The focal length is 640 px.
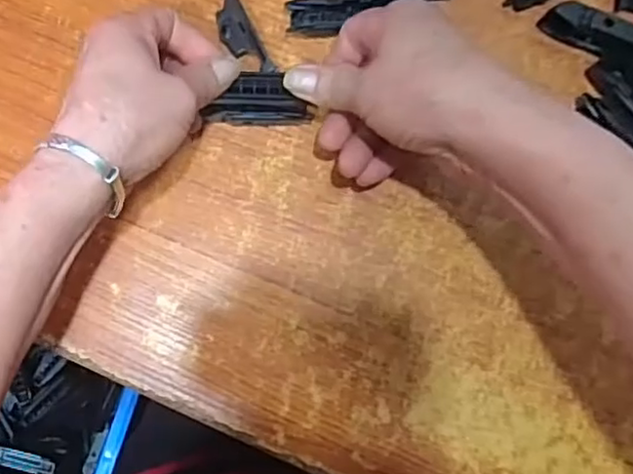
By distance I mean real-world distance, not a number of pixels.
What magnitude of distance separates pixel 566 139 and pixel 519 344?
14.9 centimetres

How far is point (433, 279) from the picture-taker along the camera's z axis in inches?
15.75

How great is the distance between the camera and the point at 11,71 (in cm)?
37.8

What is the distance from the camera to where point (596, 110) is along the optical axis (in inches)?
16.48

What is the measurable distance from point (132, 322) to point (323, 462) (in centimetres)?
13.4

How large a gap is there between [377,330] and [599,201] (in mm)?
143

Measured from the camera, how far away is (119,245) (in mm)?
373

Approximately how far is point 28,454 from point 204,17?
540mm

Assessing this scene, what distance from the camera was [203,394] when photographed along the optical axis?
0.367 meters

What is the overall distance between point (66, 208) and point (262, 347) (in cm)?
15.2

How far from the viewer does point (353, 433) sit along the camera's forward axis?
378 mm

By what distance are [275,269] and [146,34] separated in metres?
0.153

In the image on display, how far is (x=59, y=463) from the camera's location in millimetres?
687

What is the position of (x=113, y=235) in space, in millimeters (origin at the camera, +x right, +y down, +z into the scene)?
(-123, 0, 373)

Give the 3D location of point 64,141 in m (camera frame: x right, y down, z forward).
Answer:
(-0.117, -0.044, 0.280)

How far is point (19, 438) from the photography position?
2.209ft

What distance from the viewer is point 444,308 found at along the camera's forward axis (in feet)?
1.305

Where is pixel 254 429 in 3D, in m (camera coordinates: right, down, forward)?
(-0.038, 0.110, 0.369)
